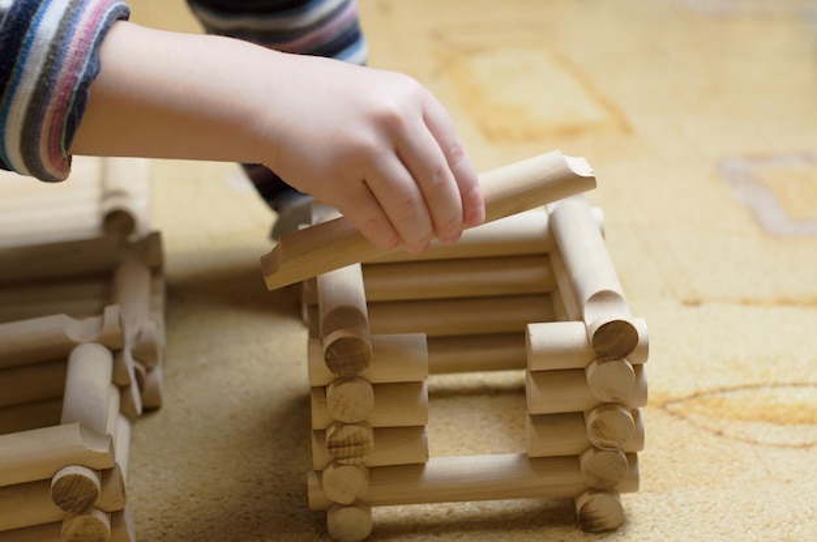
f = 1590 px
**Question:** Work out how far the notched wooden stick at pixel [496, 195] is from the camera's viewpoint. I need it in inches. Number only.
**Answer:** 23.8

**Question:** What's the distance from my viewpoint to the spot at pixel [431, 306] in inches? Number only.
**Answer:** 27.7

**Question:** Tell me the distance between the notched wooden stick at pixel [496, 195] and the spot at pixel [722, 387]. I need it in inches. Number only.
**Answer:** 7.3

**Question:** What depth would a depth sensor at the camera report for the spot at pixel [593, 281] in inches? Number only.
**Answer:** 24.8

